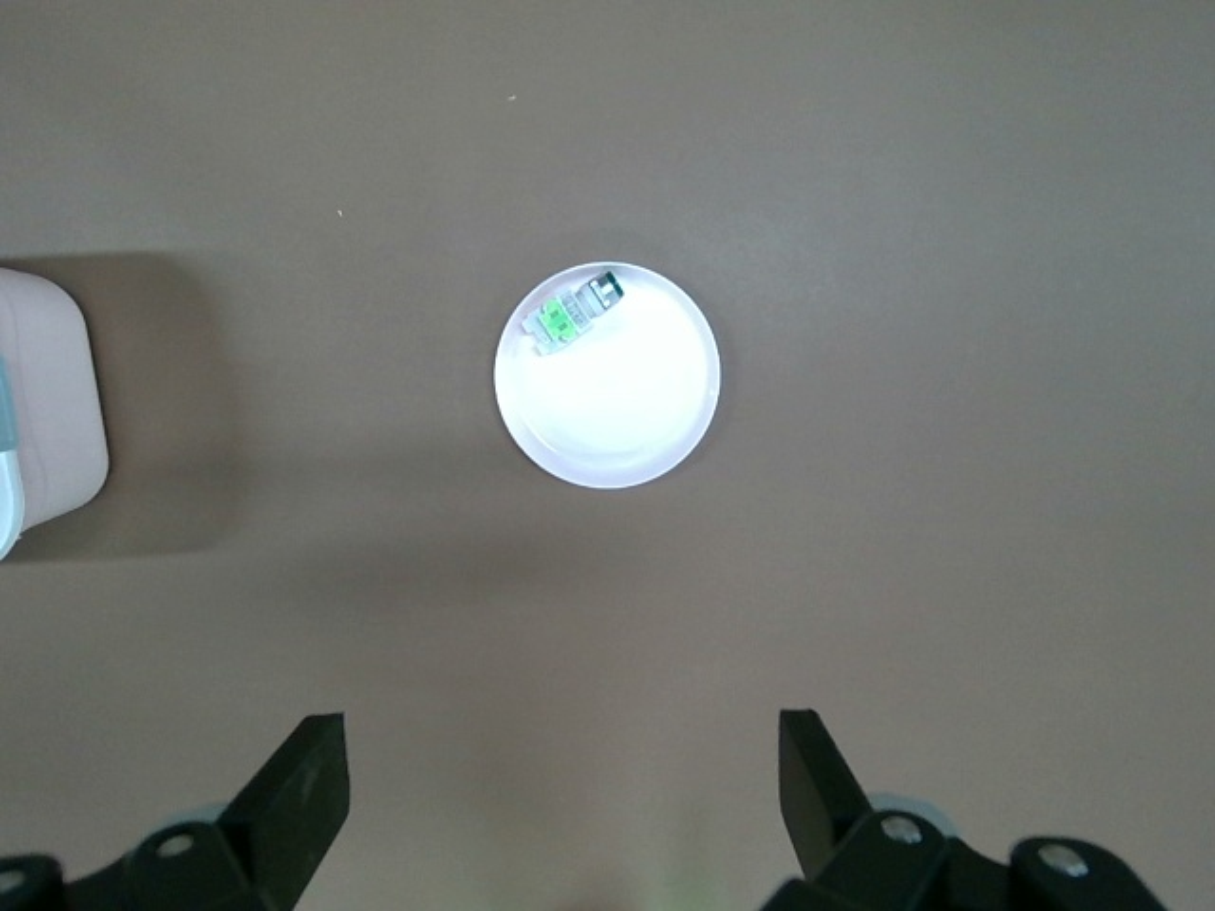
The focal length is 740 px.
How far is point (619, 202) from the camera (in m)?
0.59
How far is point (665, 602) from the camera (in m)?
0.65
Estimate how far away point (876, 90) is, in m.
0.58
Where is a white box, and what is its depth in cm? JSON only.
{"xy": [57, 469], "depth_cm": 55.2}
